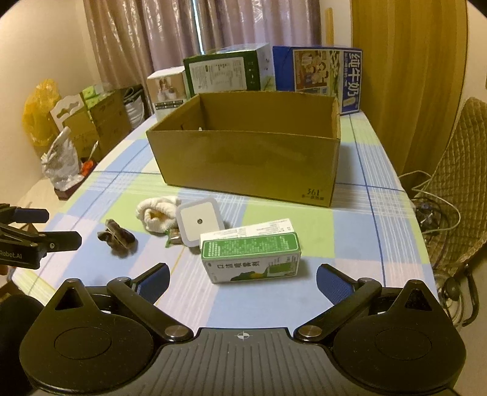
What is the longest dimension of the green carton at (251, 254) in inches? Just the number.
4.5
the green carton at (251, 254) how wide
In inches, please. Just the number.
2.9
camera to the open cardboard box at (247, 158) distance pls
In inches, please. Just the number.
13.7
